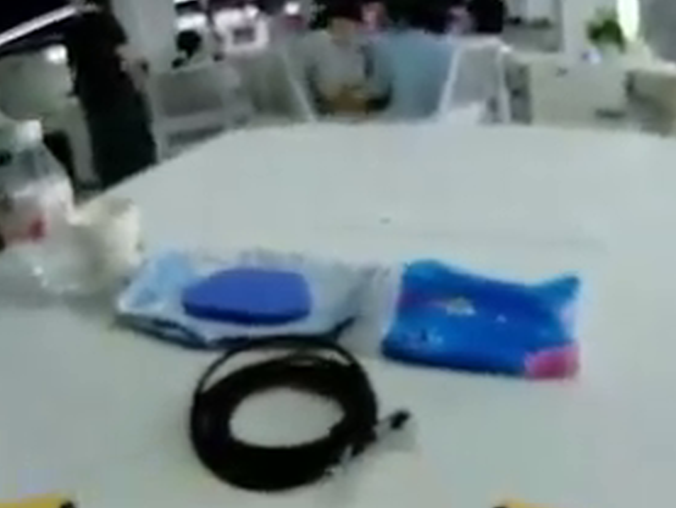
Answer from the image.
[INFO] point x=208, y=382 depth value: 33.2 centimetres
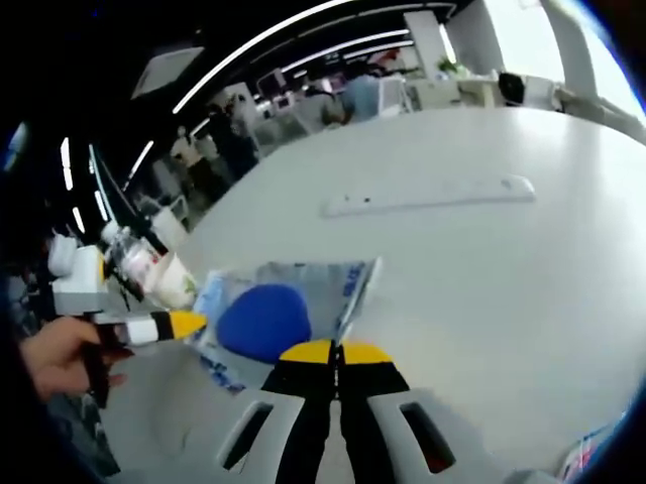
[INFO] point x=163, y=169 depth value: 332.5 centimetres
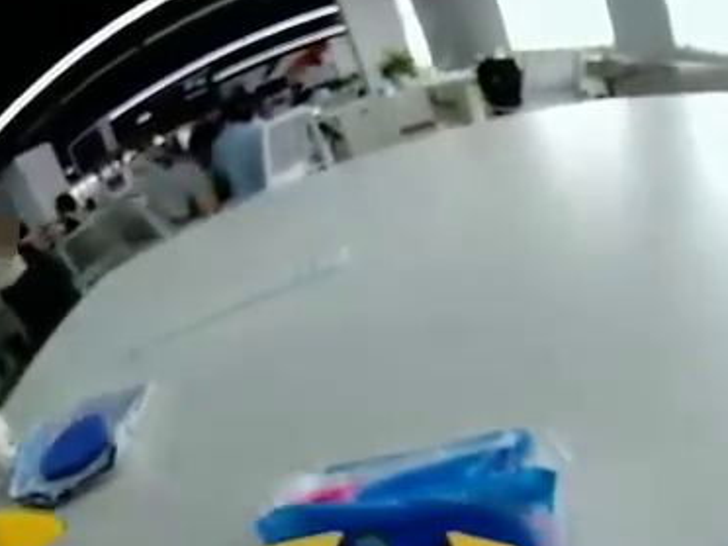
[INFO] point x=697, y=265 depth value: 26.5 centimetres
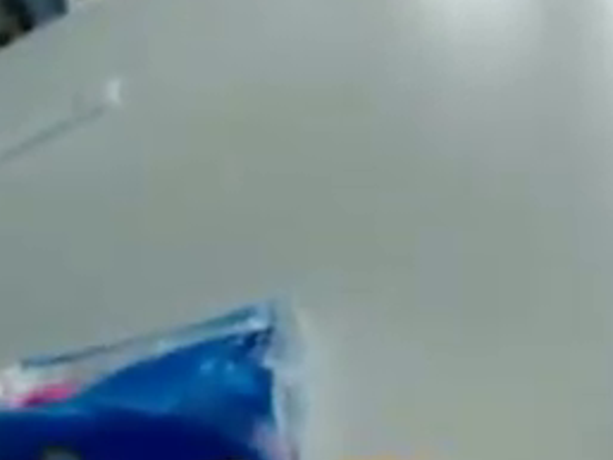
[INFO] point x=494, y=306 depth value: 17.0 centimetres
